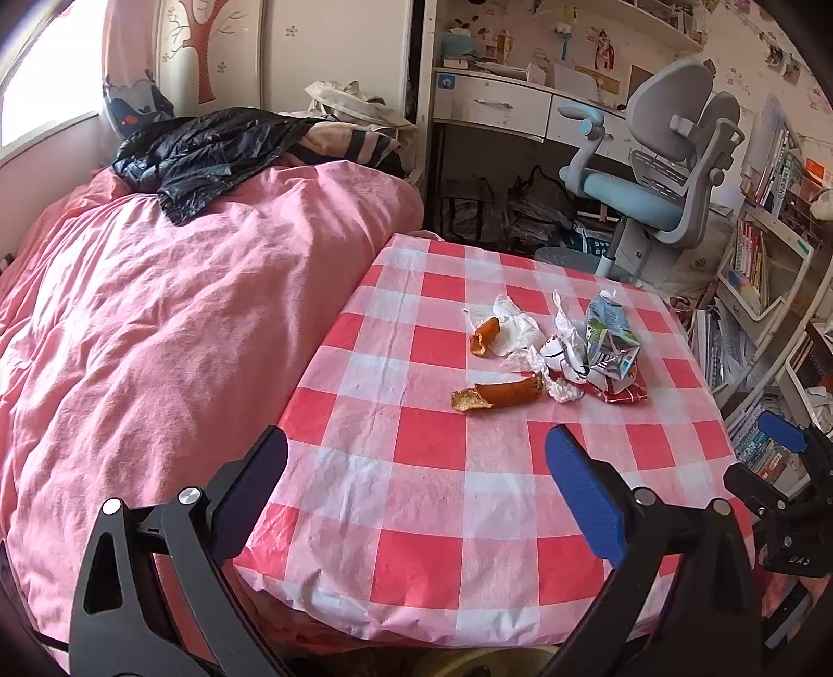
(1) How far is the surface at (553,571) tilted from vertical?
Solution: Around 90 deg.
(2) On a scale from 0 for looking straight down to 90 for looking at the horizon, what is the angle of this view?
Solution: Around 48 deg.
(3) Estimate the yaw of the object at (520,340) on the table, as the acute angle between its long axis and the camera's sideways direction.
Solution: Around 69 deg.
